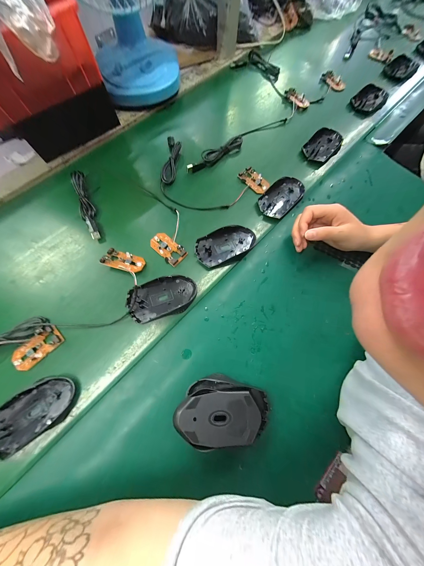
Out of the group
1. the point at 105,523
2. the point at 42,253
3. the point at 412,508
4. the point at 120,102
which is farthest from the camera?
the point at 120,102

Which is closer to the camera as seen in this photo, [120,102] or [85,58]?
[85,58]

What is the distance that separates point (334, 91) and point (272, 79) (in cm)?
16.6

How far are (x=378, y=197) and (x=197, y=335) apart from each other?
477 mm

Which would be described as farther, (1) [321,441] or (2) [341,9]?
(2) [341,9]

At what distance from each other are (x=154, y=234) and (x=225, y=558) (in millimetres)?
390

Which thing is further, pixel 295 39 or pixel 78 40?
pixel 295 39

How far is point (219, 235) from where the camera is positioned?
0.352 m

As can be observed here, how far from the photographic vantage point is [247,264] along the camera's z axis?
325 millimetres

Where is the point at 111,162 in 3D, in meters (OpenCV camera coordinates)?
(-0.218, -0.262, 0.398)

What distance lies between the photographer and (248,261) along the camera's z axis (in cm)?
32.6

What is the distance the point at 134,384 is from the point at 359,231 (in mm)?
411

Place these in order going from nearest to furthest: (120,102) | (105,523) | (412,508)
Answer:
(412,508) → (105,523) → (120,102)

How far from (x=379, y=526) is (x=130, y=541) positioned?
195 mm

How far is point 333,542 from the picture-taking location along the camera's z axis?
119 millimetres

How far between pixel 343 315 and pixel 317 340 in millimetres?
57

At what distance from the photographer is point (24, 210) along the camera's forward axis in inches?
14.31

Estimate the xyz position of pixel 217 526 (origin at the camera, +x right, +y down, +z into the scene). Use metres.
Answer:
(0.004, 0.199, 0.150)

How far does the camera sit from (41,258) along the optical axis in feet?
1.071

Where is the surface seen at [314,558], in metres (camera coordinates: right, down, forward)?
(0.065, 0.176, 0.117)

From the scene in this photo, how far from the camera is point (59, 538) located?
16.3cm

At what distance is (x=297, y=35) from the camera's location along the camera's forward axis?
53.5 cm

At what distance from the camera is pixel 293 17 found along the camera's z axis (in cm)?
55.0
